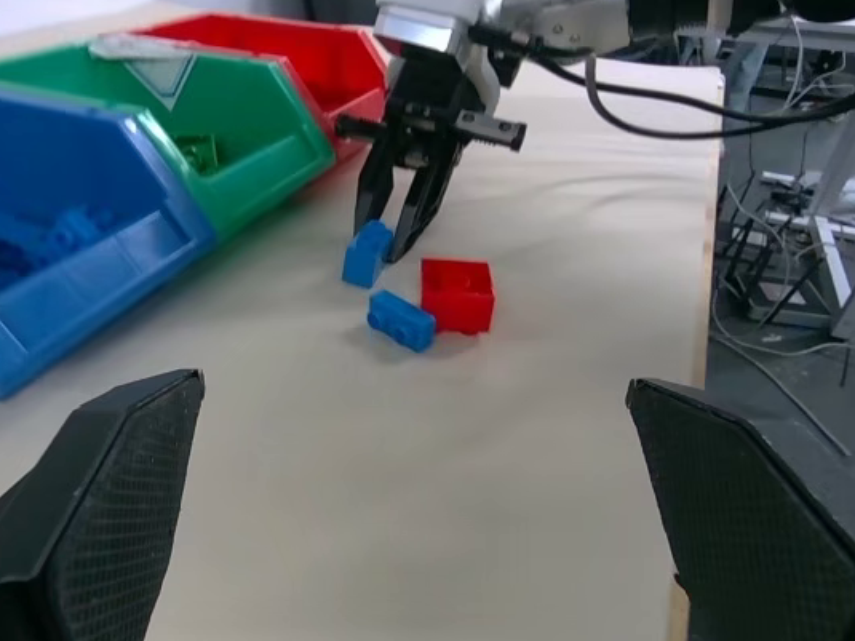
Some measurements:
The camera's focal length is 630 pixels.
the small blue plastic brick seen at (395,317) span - 32mm
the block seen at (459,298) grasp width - 30mm
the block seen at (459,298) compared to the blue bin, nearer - The block
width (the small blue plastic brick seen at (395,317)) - 16mm
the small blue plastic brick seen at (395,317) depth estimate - 266mm
